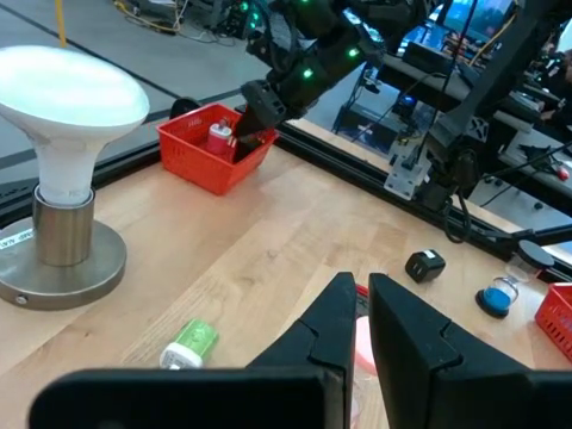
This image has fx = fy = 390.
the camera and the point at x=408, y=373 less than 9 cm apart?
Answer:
Yep
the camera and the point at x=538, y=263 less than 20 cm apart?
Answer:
Nope
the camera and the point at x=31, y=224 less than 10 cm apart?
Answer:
Nope
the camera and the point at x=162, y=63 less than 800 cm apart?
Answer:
Yep
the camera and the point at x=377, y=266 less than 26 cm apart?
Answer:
Nope
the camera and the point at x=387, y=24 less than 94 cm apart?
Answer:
Yep
